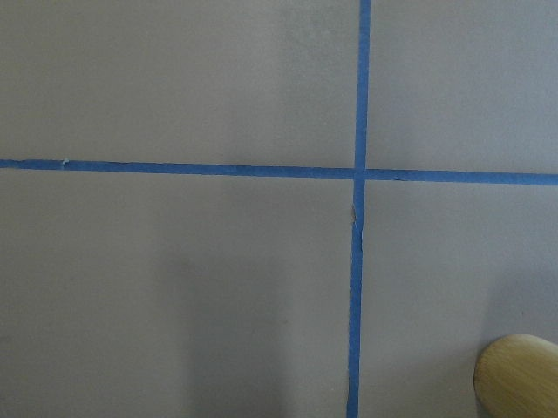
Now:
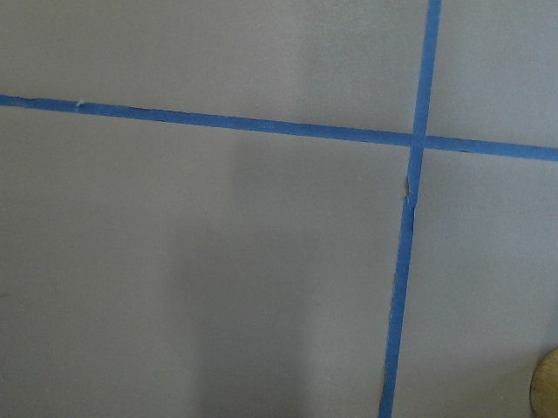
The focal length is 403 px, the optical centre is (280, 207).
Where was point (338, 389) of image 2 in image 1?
[310, 396]
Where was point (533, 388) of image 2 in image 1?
[475, 379]
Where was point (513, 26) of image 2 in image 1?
[430, 72]
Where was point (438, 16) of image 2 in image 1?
[368, 68]
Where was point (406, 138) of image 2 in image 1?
[349, 172]
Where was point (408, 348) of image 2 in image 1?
[367, 354]
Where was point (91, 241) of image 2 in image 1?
[82, 283]
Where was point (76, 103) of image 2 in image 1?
[61, 161]
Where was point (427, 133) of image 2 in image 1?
[367, 167]
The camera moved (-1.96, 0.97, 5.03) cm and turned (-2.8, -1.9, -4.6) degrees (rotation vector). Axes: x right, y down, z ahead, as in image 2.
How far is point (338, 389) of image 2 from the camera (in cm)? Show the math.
Match in image 1: (310, 396)
Lens distortion: small
Corrected for the turn = (310, 396) rotated by (2.8, 1.9, 4.6) degrees = (308, 375)
Disparity in x = 308 - 338 = -30 px
Pixels from centre = 308 - 280 = 28 px
Depth = (focal length · move right - pixels from centre · move ahead) / disparity = (403 · (-1.96) - 28 · 5.03) / (-30) = (-789.88 - 140.84) / (-30) = -930.72 / (-30) = 31.0 cm
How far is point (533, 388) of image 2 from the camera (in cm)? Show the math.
Match in image 1: (475, 379)
Lens distortion: small
Corrected for the turn = (475, 379) rotated by (2.8, 1.9, 4.6) degrees = (474, 374)
Disparity in x = 474 - 533 = -59 px
Pixels from centre = 474 - 280 = 194 px
Depth = (focal length · move right - pixels from centre · move ahead) / disparity = (403 · (-1.96) - 194 · 5.03) / (-59) = (-789.88 - 975.82) / (-59) = -1765.7 / (-59) = 29.9 cm
